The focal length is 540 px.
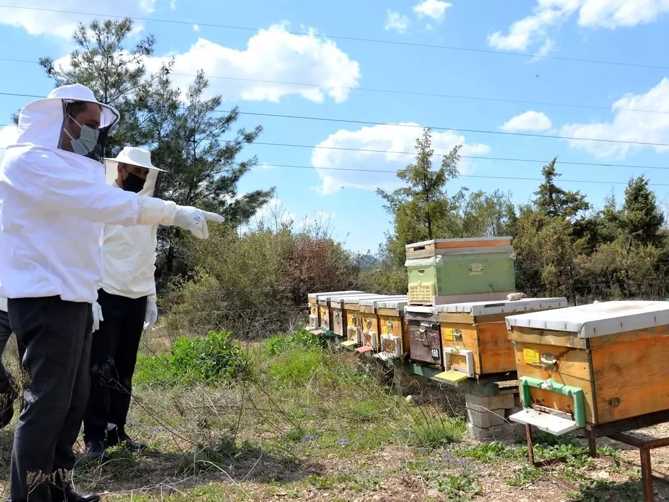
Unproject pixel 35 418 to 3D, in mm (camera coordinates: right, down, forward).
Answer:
(-1255, 705, 2301)

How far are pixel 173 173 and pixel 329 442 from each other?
599 inches

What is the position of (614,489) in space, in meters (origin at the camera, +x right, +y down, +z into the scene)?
(1.48, 1.26, 2.87)

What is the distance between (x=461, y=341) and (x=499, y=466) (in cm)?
95

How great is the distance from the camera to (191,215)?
2746 millimetres

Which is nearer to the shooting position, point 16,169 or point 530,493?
point 16,169

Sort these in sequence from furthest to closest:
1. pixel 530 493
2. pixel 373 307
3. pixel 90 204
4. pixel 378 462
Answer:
pixel 373 307 → pixel 378 462 → pixel 530 493 → pixel 90 204

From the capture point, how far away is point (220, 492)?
9.85 ft

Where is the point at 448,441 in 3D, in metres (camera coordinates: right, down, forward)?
(0.81, 1.36, 3.88)

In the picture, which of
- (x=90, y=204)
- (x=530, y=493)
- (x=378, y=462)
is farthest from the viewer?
(x=378, y=462)

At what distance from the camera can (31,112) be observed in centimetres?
249

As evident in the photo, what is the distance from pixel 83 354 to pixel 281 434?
203 centimetres

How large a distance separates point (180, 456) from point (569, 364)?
99.0 inches

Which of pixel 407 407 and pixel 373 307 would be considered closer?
pixel 407 407

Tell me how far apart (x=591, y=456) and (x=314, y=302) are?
5.11 metres

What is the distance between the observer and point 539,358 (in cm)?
286

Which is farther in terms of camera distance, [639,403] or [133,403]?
[133,403]

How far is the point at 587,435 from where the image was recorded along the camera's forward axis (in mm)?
2603

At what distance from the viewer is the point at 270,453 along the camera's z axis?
3711 mm

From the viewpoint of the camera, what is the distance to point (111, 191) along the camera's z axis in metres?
2.38

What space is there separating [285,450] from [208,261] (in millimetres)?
8874

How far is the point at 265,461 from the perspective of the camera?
11.7 feet

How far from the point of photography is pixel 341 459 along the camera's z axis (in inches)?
143
